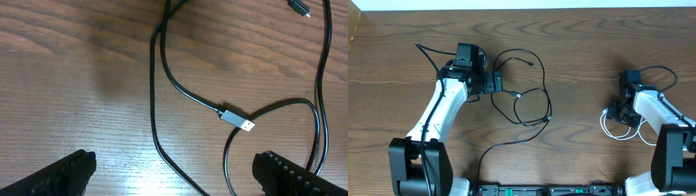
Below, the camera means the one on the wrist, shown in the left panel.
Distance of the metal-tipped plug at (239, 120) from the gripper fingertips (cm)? 12.5
